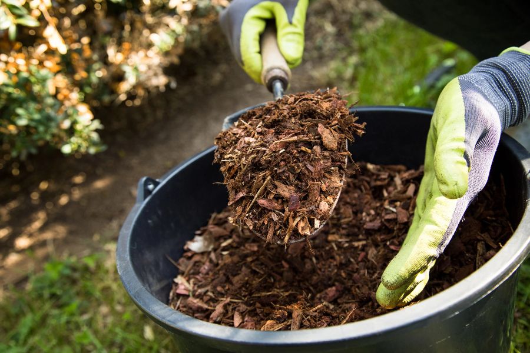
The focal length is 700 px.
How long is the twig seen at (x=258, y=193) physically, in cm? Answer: Approx. 3.7 cm.
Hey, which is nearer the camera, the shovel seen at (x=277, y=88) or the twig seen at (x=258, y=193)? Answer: The twig.
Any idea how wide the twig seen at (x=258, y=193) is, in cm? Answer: Approx. 0.3 cm.
